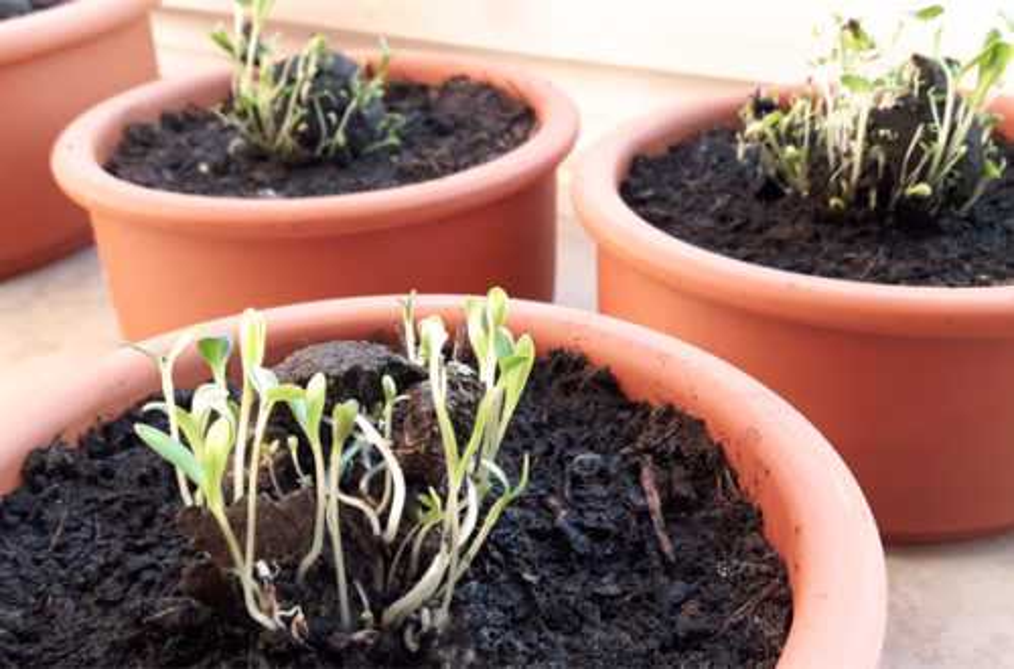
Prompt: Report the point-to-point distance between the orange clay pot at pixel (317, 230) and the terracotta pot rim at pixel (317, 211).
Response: 0.5 cm.

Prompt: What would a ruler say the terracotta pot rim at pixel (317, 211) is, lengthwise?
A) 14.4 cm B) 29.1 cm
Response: A

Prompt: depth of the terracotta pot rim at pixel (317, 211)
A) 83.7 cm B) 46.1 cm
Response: B

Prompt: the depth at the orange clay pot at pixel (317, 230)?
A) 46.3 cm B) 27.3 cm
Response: A

